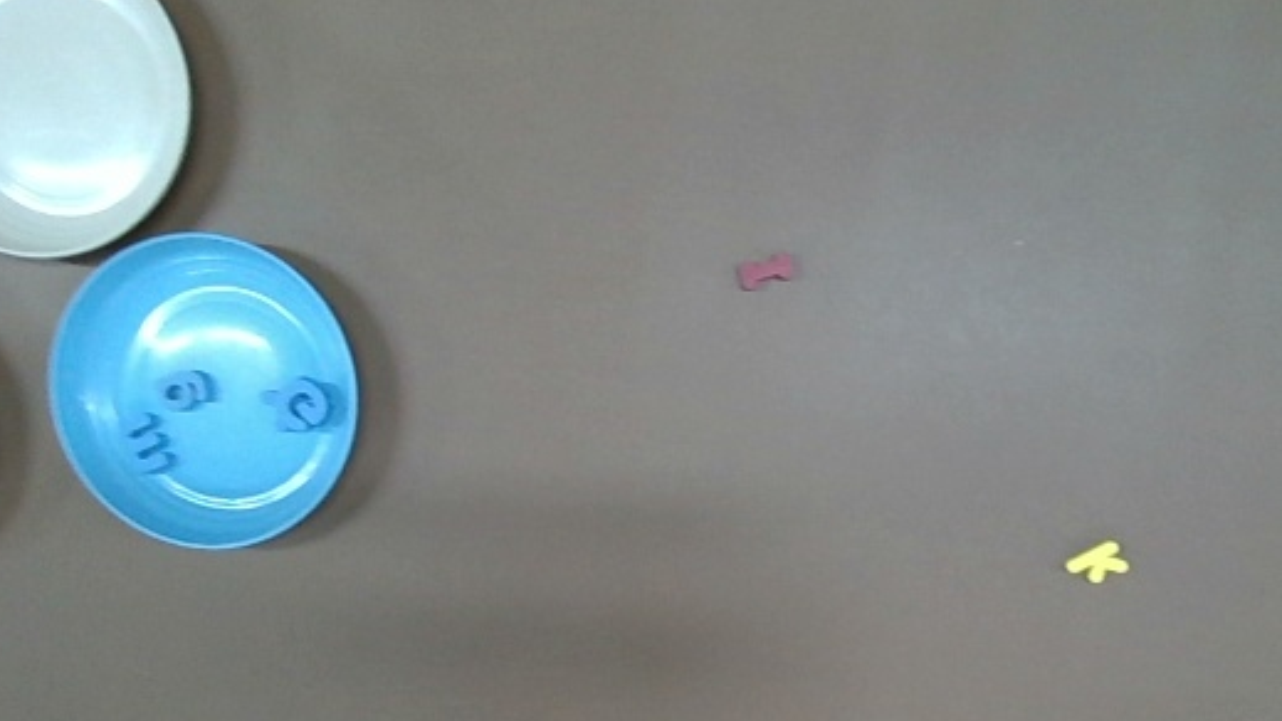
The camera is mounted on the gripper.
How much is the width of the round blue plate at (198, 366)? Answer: 193 millimeters
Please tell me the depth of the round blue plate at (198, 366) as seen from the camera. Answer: 608 millimeters
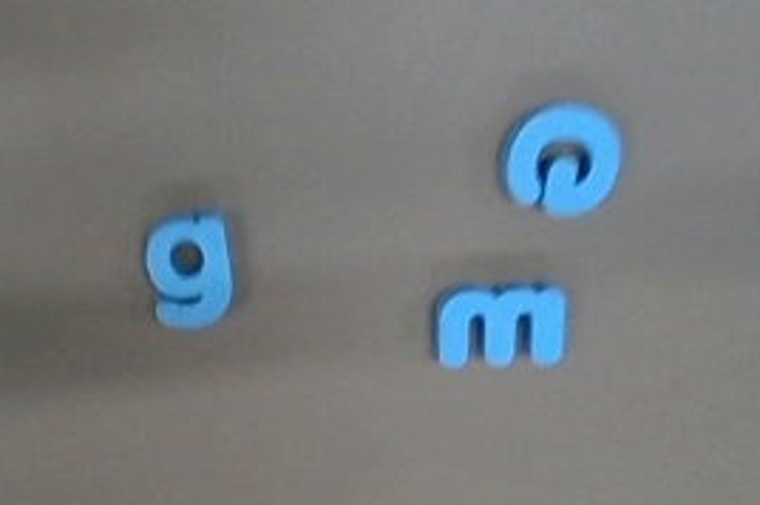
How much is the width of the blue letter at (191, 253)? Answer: 24 millimeters
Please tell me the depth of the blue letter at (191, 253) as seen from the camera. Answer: 321 millimeters
